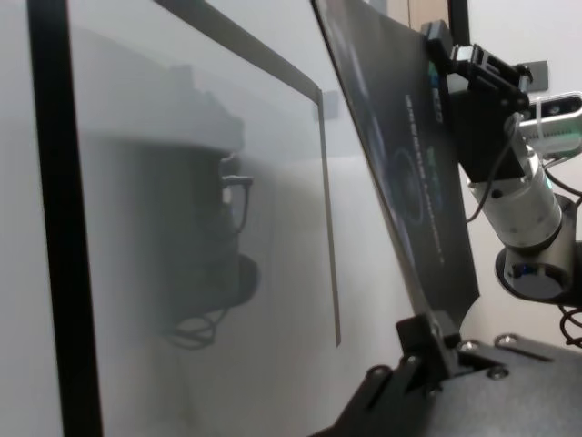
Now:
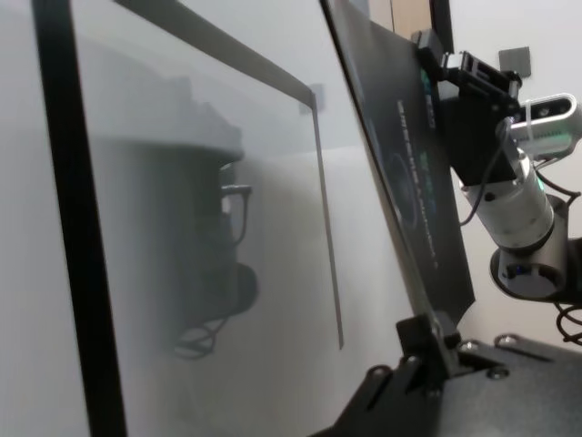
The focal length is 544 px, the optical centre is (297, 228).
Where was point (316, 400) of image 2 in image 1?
[313, 396]
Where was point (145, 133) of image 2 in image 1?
[147, 119]
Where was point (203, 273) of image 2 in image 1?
[201, 263]
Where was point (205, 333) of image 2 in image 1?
[206, 324]
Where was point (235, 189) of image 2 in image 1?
[236, 180]
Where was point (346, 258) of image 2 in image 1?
[347, 256]
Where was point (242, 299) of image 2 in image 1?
[240, 292]
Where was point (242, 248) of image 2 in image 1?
[243, 238]
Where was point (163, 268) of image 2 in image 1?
[161, 255]
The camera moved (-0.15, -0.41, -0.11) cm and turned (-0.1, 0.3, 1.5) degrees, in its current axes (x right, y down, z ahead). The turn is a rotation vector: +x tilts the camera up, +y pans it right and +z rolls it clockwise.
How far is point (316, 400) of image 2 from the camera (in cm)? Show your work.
Same point in image 1: (313, 396)
Lens distortion: small
With the camera's turn undone = (313, 396) rotated by (0.1, -0.3, -1.5) degrees = (315, 394)
Shift in y = 394 - 400 = -6 px, too small to triangulate
Depth by eye ≈ 38.3 cm
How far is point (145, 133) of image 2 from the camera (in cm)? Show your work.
Same point in image 1: (147, 119)
Lens distortion: small
With the camera's turn undone = (147, 119) rotated by (0.1, -0.3, -1.5) degrees = (141, 122)
Shift in y = 122 - 133 = -11 px
Pixels from centre = 122 - 228 = -106 px
Depth = (focal length * move down - pixels from centre * move ahead) / shift = (544 * (-0.41) - (-106) * (-0.11)) / (-11) = (-223.04 - 11.66) / (-11) = -234.7 / (-11) = 21.3 cm
